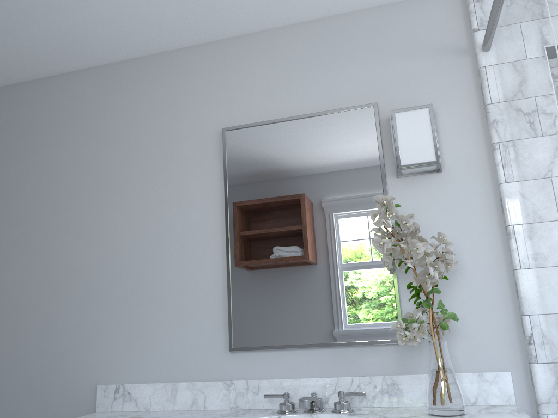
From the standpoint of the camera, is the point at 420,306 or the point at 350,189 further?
the point at 350,189

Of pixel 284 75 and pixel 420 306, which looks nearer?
pixel 420 306

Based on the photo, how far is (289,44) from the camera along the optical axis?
7.31 ft

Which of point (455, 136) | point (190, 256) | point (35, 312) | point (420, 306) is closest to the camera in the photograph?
point (420, 306)

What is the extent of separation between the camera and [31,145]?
2.50 m

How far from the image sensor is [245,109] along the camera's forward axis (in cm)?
221

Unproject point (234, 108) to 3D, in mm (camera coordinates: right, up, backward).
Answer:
(-205, 464, -2230)

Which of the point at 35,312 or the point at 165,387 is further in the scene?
the point at 35,312

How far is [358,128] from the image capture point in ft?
6.64

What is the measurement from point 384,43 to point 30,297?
2.01 meters

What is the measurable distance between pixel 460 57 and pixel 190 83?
4.00 ft

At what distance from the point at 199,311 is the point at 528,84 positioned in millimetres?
3344

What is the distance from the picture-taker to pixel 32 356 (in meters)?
2.22

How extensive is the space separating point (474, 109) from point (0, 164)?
2.32m

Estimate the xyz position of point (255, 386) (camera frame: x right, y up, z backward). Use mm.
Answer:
(-94, -702, -1908)

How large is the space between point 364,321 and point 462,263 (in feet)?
1.41

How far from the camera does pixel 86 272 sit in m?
2.25

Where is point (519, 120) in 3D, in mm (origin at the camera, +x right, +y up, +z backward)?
(1965, 729, -3956)

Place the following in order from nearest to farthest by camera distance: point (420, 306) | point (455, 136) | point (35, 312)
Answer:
point (420, 306) < point (455, 136) < point (35, 312)

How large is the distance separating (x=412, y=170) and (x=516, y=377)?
834 mm

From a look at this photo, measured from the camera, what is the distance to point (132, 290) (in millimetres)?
2163

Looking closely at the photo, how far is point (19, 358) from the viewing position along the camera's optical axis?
7.35ft

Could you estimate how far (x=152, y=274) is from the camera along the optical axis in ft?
7.07
